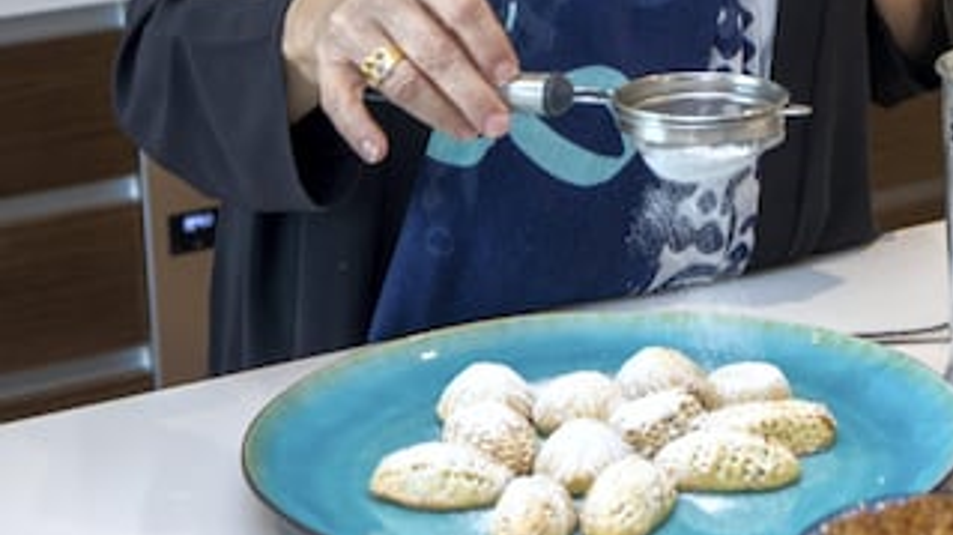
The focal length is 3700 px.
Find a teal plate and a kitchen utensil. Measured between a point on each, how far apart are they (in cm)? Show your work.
Teal plate: at (697, 533), depth ≈ 177.4 cm
Kitchen utensil: at (676, 118), depth ≈ 193.8 cm
Offset across the image ≈ 19.1 cm
Depth offset = 193.8 − 177.4 = 16.4 cm
Distance = √(offset across the image² + depth offset²) = √(19.1² + 16.4²) = 25.2 cm
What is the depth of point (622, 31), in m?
2.265
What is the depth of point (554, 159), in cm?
222.6
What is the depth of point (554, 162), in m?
2.225
